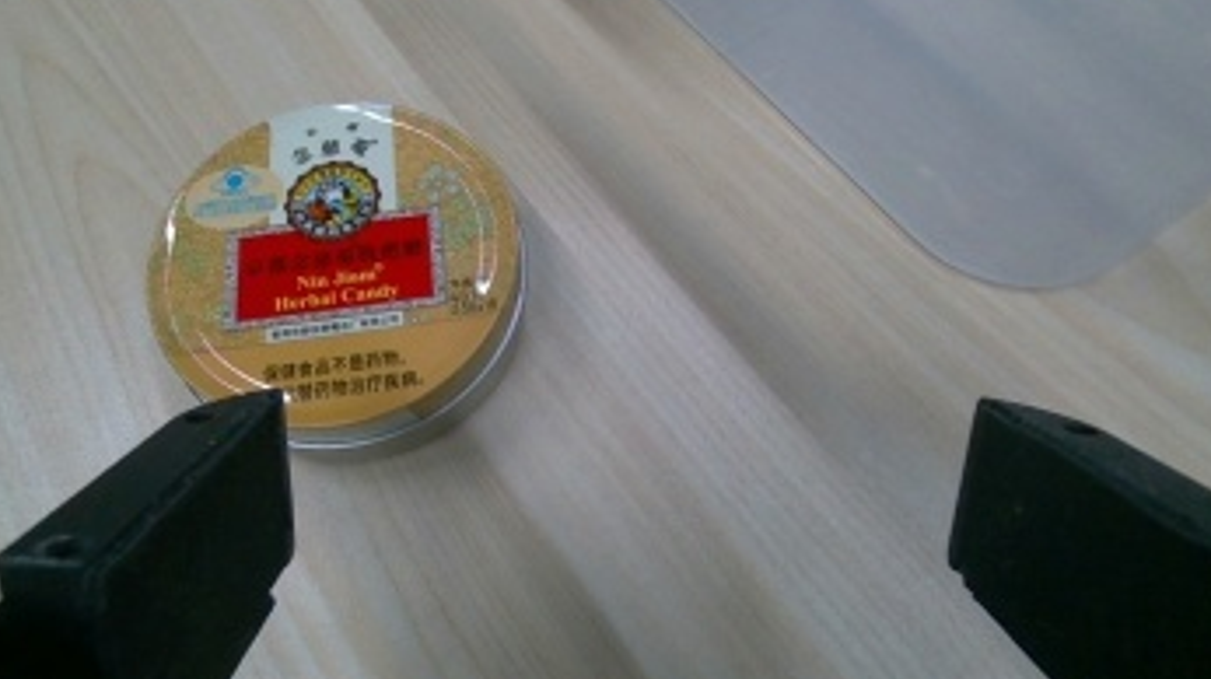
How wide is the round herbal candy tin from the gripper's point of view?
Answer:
About 6.9 centimeters across.
